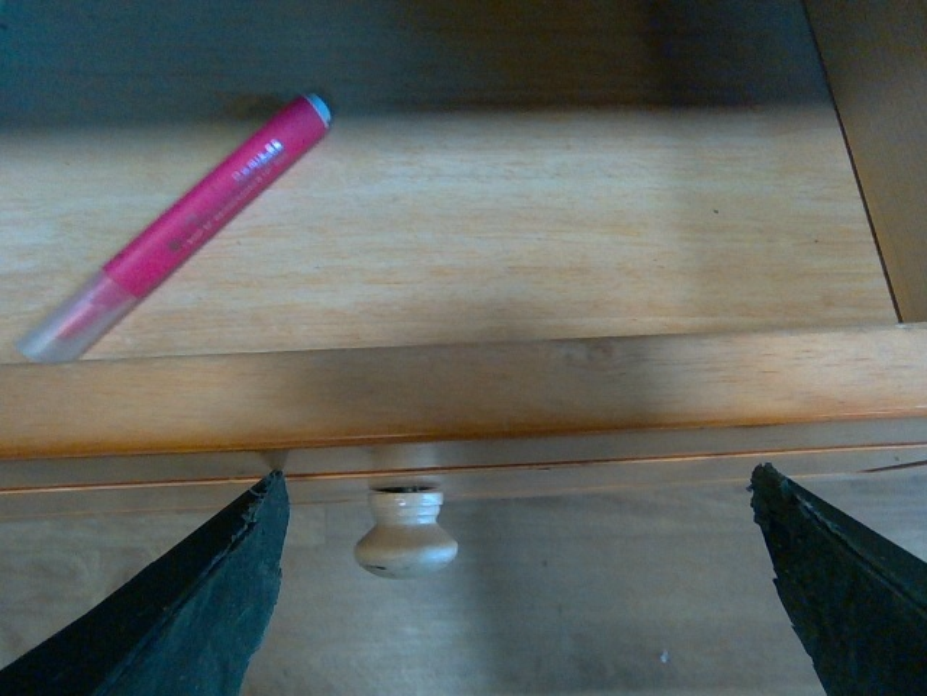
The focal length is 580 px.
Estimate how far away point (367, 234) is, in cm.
20.4
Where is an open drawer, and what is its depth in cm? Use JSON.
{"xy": [478, 393], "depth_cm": 8.6}
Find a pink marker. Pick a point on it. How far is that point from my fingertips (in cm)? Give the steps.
Where the fingertips would meet: pixel (509, 484), depth ≈ 10.0 cm
Pink marker: pixel (190, 218), depth ≈ 19.6 cm
Forward = object depth − fingertip depth = 19.6 − 10.0 = 9.6 cm
Right of the fingertips ≈ -10.1 cm
Down from the fingertips ≈ -6.9 cm
Distance = √(forward² + right² + down²) = √(9.6² + (-10.1)² + (-6.9)²) = 15.5 cm
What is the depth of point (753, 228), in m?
0.203
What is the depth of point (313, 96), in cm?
21.1
